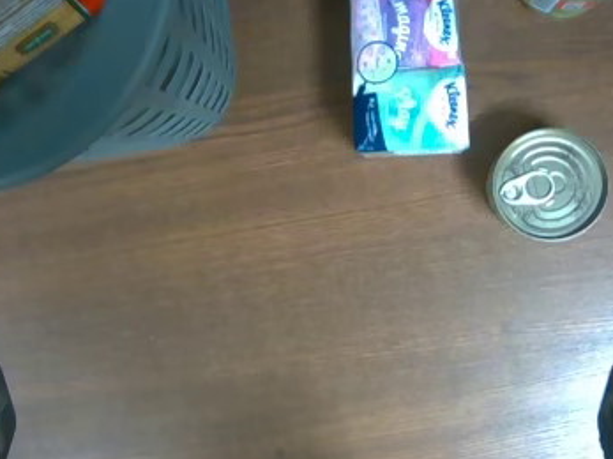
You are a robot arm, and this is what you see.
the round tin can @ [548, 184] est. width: 7.5 cm
